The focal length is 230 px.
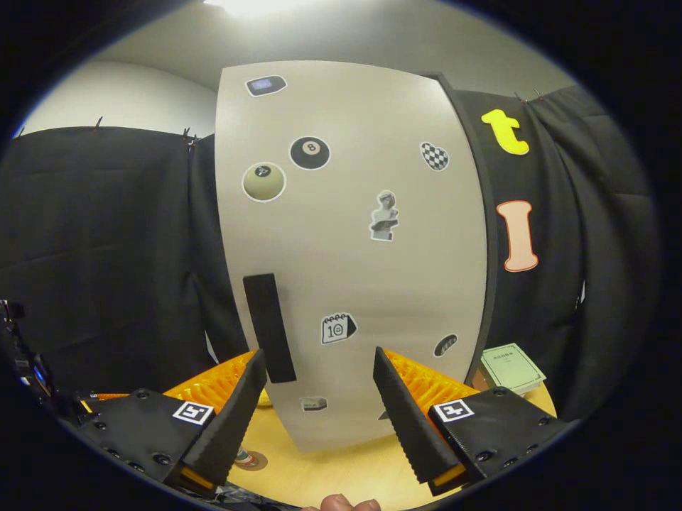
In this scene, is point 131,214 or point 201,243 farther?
point 201,243

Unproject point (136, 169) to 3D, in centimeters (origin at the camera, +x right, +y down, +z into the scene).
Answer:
(-101.0, -51.7, 71.6)

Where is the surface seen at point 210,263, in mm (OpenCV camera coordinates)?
(-686, 46, 1066)

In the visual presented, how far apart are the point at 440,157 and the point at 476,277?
217 millimetres

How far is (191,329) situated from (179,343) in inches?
4.64

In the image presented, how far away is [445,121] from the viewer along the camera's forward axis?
29.0cm

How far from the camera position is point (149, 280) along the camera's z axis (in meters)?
0.786

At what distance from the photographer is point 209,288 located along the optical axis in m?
1.073

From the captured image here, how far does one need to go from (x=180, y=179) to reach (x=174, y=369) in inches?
46.69

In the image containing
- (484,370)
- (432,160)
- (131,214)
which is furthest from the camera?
(131,214)

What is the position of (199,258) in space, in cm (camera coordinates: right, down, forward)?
(-75.8, 1.6, 106.5)

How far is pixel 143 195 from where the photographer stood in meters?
0.774

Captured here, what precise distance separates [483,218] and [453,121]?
19.5 centimetres

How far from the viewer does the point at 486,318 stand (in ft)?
1.092

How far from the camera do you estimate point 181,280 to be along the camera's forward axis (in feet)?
3.149

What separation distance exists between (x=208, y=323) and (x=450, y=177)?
4.391 ft

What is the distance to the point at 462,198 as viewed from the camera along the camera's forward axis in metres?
0.306

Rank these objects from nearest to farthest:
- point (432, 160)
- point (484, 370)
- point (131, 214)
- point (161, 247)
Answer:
point (432, 160), point (484, 370), point (131, 214), point (161, 247)

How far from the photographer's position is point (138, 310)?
702mm

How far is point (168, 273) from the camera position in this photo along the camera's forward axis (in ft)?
2.918

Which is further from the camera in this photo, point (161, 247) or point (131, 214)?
point (161, 247)

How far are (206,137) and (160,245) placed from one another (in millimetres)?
794
